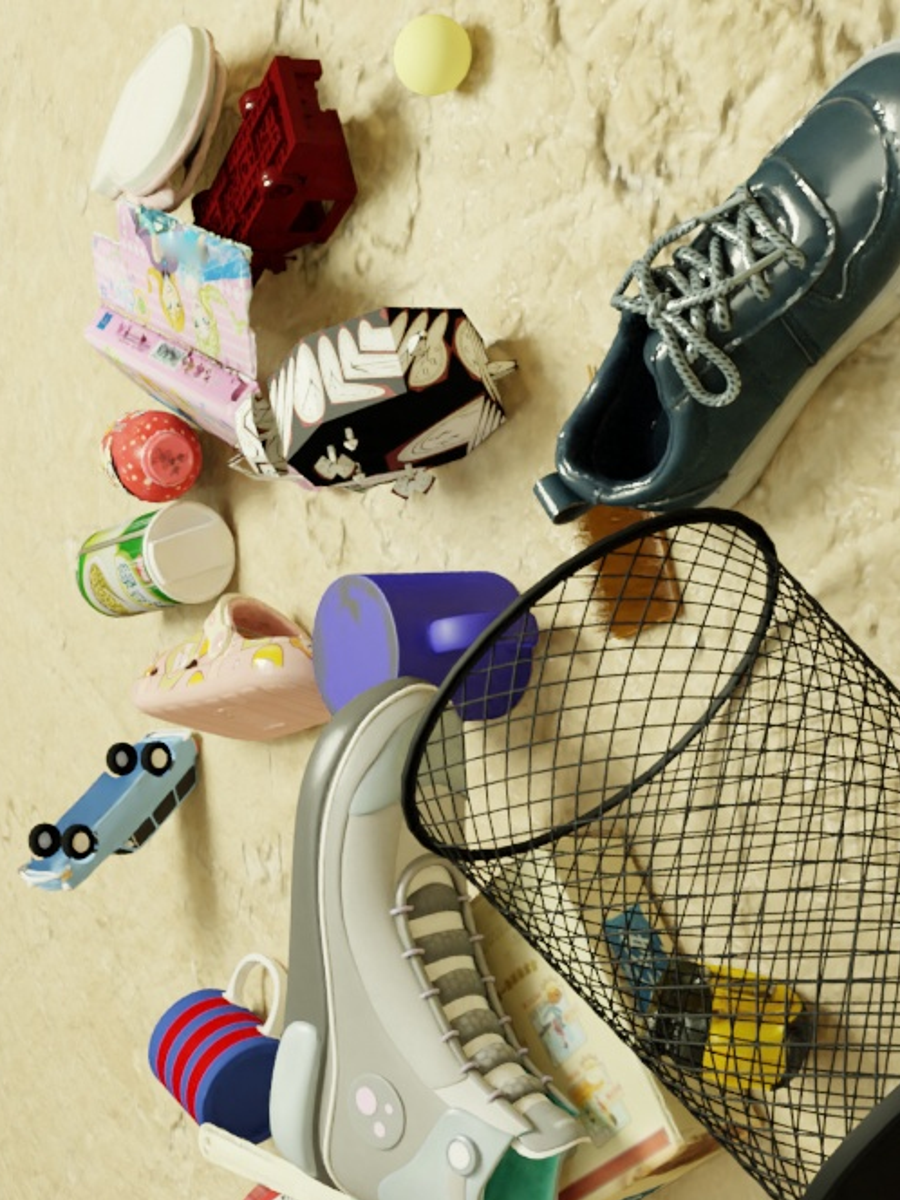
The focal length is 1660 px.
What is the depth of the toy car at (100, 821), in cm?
113.6
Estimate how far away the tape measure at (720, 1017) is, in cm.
69.1
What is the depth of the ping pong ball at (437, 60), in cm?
85.6
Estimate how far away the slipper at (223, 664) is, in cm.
101.4
